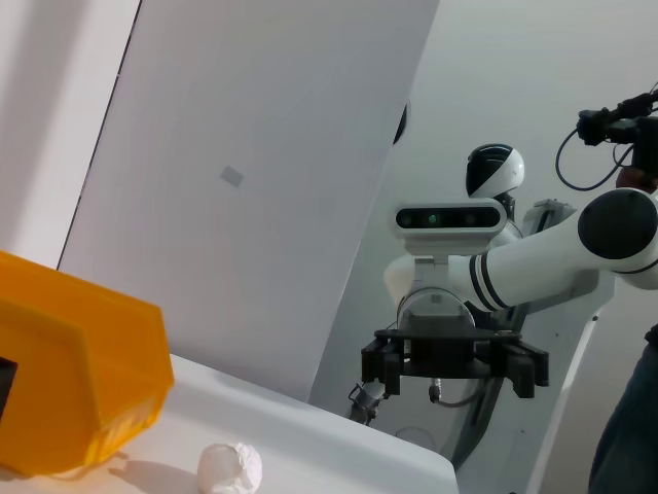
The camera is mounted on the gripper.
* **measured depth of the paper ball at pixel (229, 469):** 497 millimeters
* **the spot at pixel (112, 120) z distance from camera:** 889 millimeters
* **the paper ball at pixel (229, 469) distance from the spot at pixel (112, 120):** 574 millimeters
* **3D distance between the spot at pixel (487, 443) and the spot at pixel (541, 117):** 1187 millimeters
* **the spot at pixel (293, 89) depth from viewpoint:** 874 millimeters
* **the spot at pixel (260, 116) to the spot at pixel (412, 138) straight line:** 1584 millimeters
